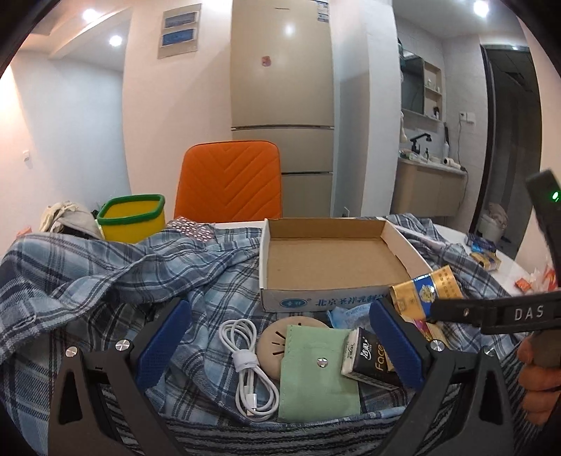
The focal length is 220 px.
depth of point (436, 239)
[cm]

39.2 cm

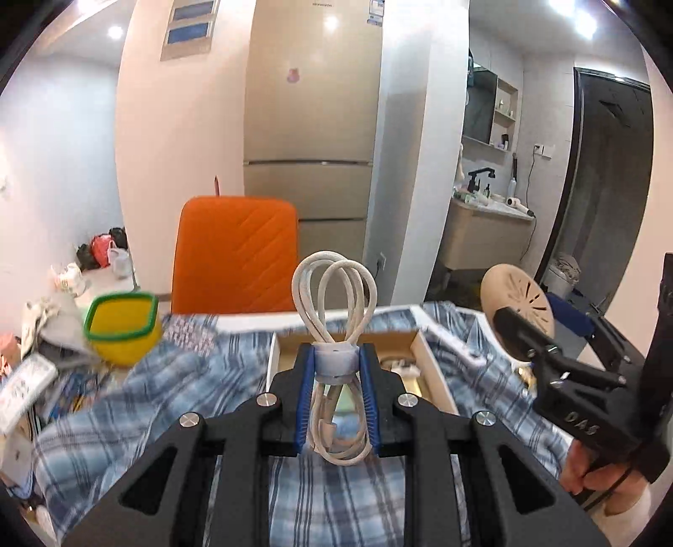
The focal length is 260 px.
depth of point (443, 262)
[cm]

151.8 cm

